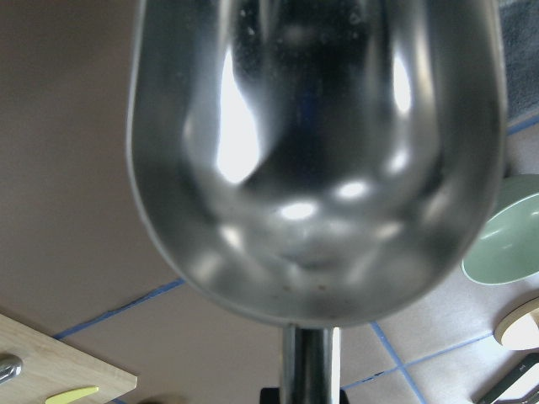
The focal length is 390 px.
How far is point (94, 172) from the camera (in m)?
0.328
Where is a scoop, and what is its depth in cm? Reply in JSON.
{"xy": [315, 143], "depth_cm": 8.9}
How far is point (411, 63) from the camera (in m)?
0.097
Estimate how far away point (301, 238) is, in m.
0.083
